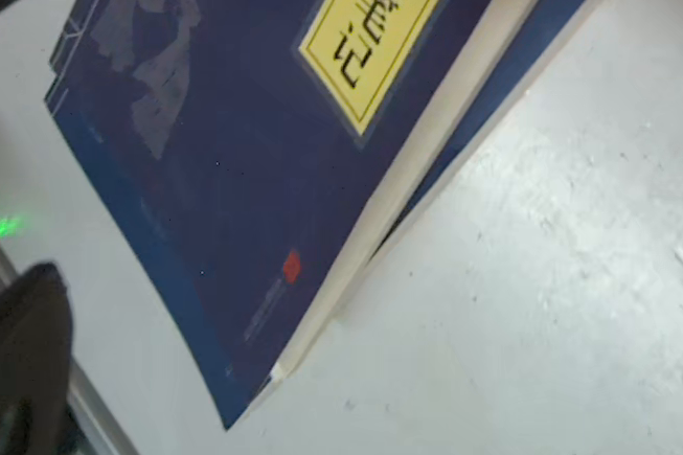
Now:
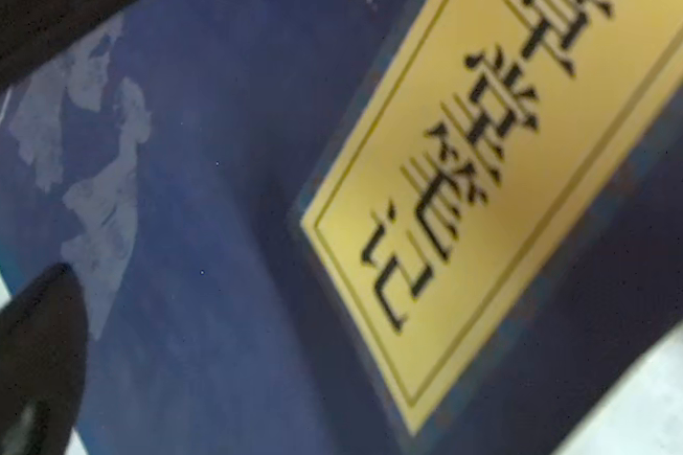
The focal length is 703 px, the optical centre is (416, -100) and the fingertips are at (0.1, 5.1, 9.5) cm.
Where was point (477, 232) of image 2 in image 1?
[393, 24]
